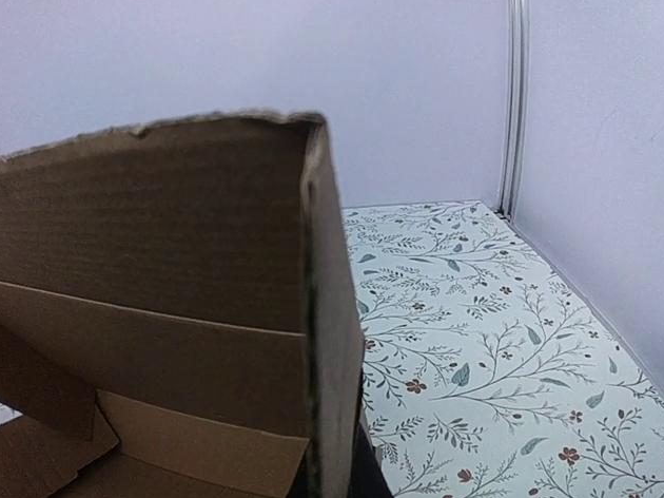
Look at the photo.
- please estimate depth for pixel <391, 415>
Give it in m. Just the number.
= 0.296
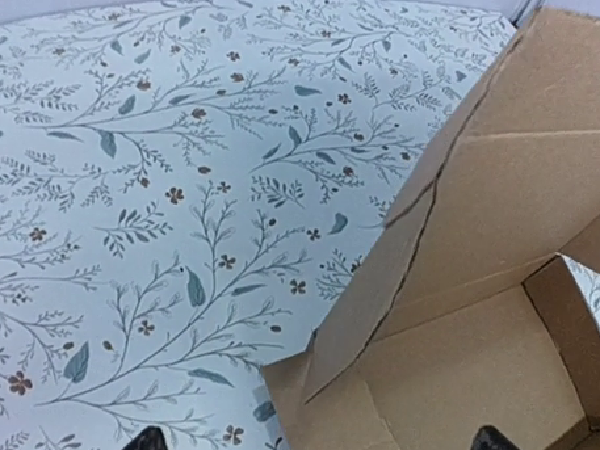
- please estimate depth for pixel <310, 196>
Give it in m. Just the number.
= 0.424
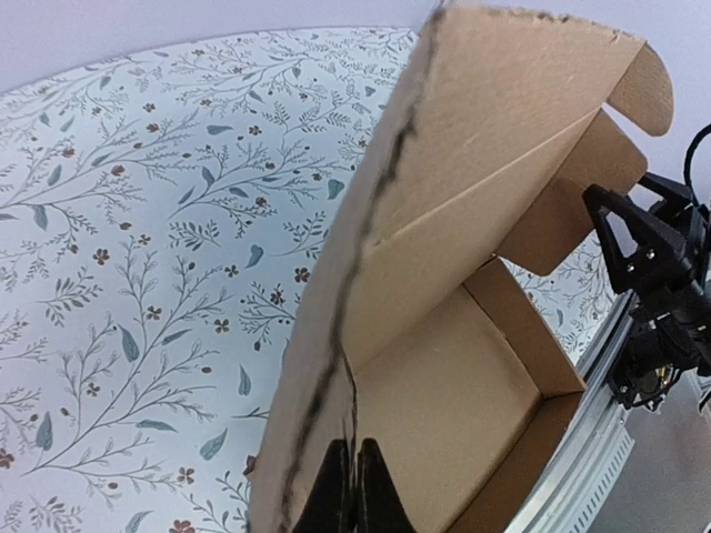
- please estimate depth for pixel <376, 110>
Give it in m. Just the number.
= 0.536
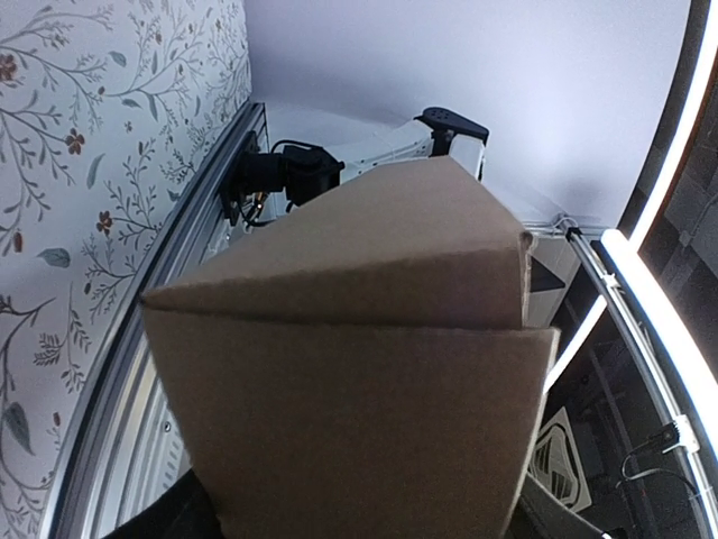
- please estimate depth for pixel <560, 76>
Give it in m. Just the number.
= 0.645
